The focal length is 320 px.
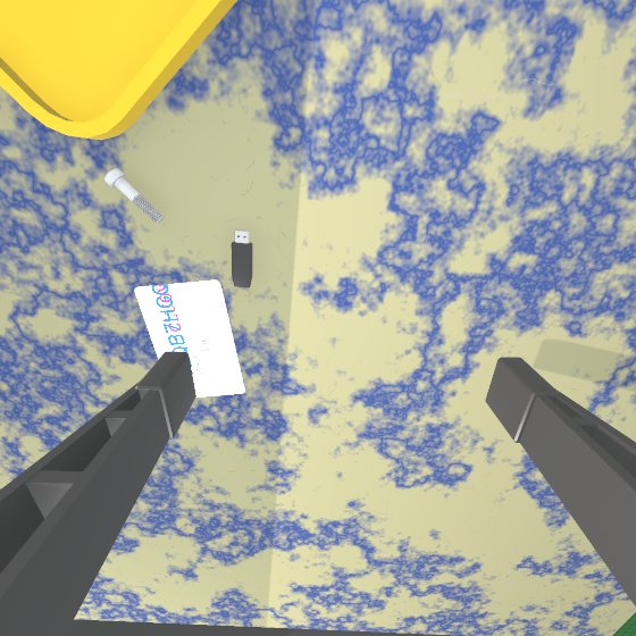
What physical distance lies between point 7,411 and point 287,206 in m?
0.257

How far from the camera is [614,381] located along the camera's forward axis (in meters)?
0.228

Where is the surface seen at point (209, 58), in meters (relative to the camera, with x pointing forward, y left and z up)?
(0.149, 0.051, 0.122)

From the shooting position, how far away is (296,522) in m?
0.290

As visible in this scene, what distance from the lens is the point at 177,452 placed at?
0.830ft

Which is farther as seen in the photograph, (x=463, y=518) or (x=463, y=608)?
(x=463, y=608)

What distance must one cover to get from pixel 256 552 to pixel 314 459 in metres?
0.137

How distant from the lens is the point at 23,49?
0.145 m

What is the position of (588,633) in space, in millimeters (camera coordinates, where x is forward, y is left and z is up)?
(379, -325, -378)

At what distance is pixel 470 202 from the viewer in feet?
0.581

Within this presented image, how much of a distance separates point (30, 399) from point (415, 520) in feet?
1.082

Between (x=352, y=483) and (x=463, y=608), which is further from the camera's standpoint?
(x=463, y=608)

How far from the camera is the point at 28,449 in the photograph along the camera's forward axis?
25.0 cm

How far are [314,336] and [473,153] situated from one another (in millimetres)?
137

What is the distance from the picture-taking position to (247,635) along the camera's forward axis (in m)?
0.396

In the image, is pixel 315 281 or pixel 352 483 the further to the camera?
pixel 352 483

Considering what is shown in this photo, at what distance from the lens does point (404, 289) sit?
19.8 centimetres
